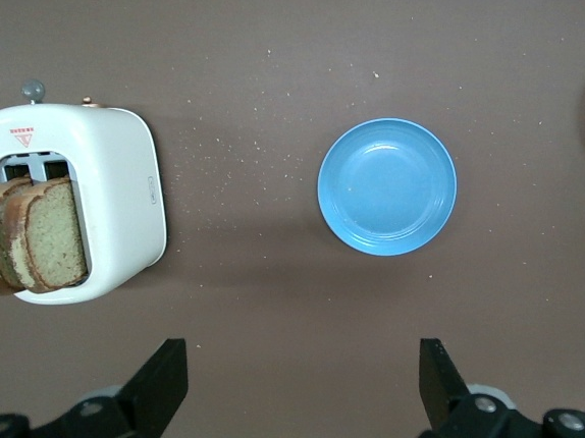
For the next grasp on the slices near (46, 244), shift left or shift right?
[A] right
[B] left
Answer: B
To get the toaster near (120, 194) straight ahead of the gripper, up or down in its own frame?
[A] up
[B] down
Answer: A
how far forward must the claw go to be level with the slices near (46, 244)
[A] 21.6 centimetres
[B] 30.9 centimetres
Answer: A
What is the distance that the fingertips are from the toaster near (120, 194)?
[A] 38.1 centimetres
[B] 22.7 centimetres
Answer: A
